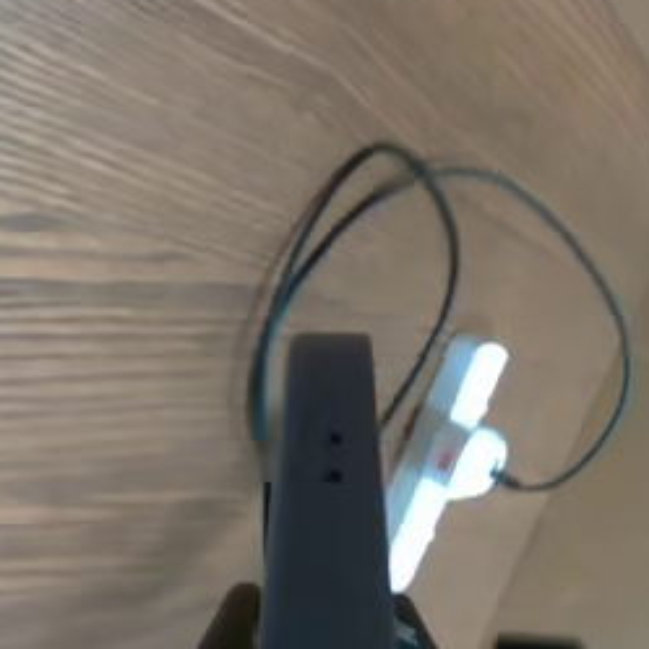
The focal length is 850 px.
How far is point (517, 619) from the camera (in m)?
0.970
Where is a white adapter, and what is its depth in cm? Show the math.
Location: (449, 465)
Edges: (403, 448), (491, 487)
Size in pixels = sqrt((491 - 403)**2 + (487 - 448)**2) = 96 px
Physical size ~ 6.9 cm
Distance = focal length * physical size / size in pixels = 850 * 6.9 / 96 = 61.1 cm
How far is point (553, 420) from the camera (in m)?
0.870
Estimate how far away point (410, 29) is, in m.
0.438
